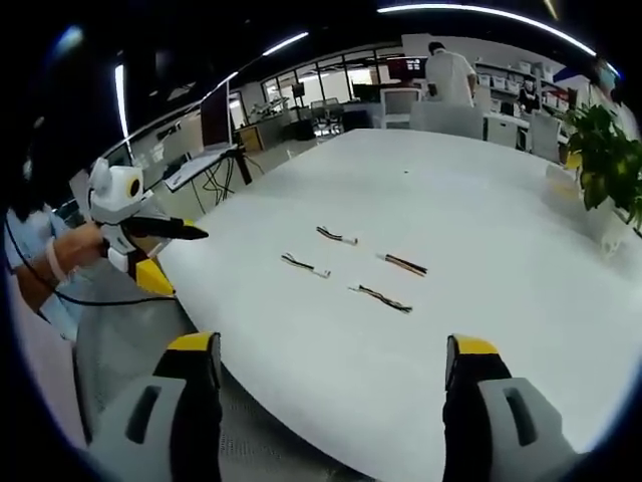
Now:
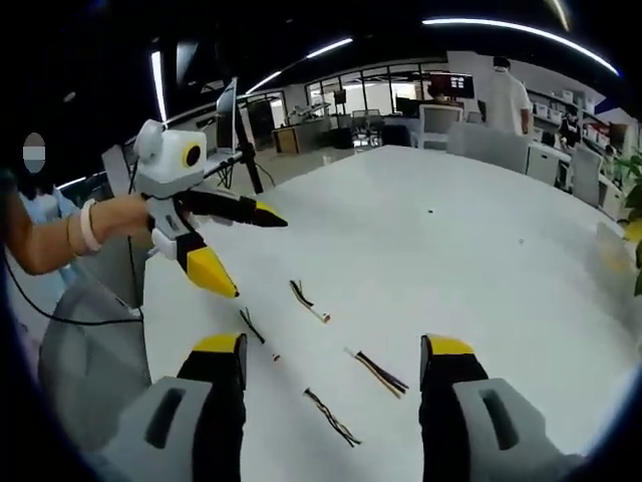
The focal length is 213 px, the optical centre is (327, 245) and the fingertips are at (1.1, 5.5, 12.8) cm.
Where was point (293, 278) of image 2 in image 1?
[318, 226]
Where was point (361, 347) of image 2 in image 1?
[387, 251]
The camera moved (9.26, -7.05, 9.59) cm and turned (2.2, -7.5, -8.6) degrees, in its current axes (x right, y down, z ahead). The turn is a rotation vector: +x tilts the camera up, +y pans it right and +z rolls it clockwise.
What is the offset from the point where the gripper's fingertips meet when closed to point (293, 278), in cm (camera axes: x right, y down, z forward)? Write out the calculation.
Same point in image 1: (318, 226)
Lens distortion: small
With the camera's turn undone = (318, 226) rotated by (-2.2, 7.5, 8.6) degrees = (348, 235)
Disparity in x = 348 - 293 = 55 px
Pixels from centre = 348 - 327 = 21 px
Depth = (focal length · move right - pixels from centre · move ahead) / disparity = (213 · 9.26 - 21 · 9.59) / 55 = (1972.38 - 201.39) / 55 = 1770.99 / 55 = 32.2 cm
Right of the camera ≈ -5.2 cm
Down from the camera ≈ 5.2 cm
Offset = (right, down, depth) - fingertips = (-5.2, 5.2, 32.2) - (1.1, 5.5, 12.8) = (-6.3, -0.3, 19.4) cm
Between the fingers? no
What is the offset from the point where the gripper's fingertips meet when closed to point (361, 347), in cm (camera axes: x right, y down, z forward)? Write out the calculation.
Same point in image 1: (387, 251)
Lens distortion: too large to triangulate
Depth by eye ≈ 21.3 cm
Right of the camera ≈ 3.8 cm
Down from the camera ≈ 11.3 cm
Offset = (right, down, depth) - fingertips = (3.8, 11.3, 21.3) - (1.1, 5.5, 12.8) = (2.7, 5.8, 8.5) cm
Between the fingers? no
